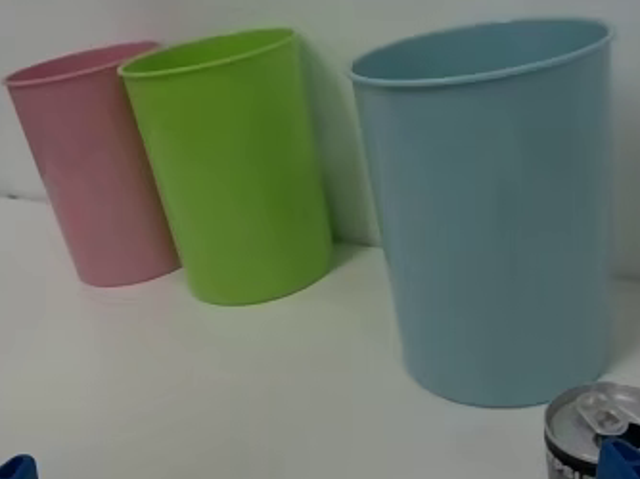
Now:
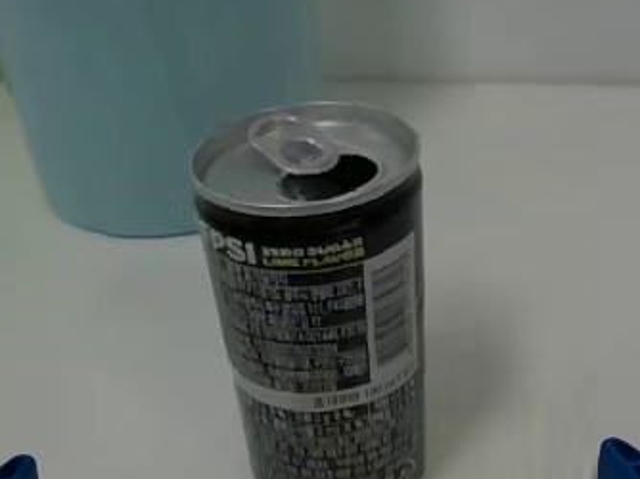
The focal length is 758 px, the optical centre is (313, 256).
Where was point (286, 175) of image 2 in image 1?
[596, 433]
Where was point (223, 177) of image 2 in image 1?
[560, 425]
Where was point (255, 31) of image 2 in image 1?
[568, 279]
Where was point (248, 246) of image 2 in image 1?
[575, 473]
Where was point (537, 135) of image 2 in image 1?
out of view
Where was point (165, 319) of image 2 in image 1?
[493, 471]
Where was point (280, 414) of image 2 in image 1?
out of view
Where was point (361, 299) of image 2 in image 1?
out of view
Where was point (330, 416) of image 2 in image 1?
out of view
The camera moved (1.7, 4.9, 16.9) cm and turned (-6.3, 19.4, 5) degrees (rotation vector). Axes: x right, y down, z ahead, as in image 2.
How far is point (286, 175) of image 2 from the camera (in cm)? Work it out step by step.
Match in image 1: (596, 433)
Lens distortion: small
Corrected for the turn = (596, 433) rotated by (6.3, -19.4, -5) degrees = (334, 325)
Shift in y = 325 - 175 = 150 px
Pixels from centre = 325 - 256 = 69 px
Depth = (focal length × move down - pixels from centre × move ahead) / shift = (758 × 4.9 - 69 × 16.9) / 150 = (3714.2 - 1166.1) / 150 = 2548.1 / 150 = 17.0 cm
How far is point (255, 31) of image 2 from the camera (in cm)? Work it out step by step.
Match in image 1: (568, 279)
Lens distortion: small
Corrected for the turn = (568, 279) rotated by (6.3, -19.4, -5) degrees = (300, 185)
Shift in y = 185 - 31 = 154 px
Pixels from centre = 185 - 256 = -71 px
Depth = (focal length × move down - pixels from centre × move ahead) / shift = (758 × 4.9 - (-71) × 16.9) / 154 = (3714.2 - (-1199.9)) / 154 = 4914.1 / 154 = 31.9 cm
